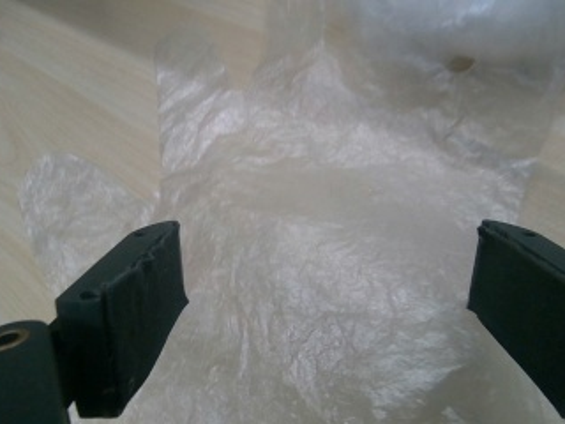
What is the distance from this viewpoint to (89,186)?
0.571ft

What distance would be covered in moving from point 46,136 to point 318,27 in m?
0.150

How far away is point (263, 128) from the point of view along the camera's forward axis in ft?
0.556

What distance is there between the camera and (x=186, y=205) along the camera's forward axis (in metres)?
0.158

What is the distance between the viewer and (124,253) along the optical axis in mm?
79

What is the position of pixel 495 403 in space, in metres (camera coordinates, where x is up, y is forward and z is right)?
(-0.055, 0.107, 0.061)

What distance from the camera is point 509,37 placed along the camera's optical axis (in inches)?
5.07

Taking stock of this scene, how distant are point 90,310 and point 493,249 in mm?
82

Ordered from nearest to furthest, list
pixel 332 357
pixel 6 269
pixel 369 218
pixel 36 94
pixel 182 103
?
1. pixel 332 357
2. pixel 369 218
3. pixel 6 269
4. pixel 182 103
5. pixel 36 94

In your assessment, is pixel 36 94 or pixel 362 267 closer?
pixel 362 267

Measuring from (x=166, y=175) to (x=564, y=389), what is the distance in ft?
0.494

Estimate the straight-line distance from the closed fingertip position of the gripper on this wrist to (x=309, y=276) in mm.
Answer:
25

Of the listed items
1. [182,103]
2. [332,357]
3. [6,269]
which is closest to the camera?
[332,357]

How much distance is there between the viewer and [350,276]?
13.1 centimetres

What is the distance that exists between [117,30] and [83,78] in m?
0.041

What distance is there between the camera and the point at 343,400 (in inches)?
4.48

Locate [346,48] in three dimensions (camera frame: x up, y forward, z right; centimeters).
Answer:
(7.9, 18.4, 3.1)

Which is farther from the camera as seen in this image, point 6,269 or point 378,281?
point 6,269

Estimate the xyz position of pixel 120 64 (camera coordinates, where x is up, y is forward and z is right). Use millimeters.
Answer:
(82, 215, -90)

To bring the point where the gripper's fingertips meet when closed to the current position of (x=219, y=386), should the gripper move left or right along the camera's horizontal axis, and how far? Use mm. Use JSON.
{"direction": "left", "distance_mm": 31}

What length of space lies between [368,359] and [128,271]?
0.262ft

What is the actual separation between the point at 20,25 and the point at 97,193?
0.581 ft

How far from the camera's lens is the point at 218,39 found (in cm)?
20.7

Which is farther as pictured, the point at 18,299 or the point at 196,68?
the point at 196,68

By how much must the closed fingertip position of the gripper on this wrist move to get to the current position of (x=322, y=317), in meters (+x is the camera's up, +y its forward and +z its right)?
(-0.026, 0.014, 0.002)

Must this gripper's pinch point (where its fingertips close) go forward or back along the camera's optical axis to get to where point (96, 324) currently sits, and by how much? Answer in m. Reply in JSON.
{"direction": "back", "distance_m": 0.049}

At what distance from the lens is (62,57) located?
9.07 inches
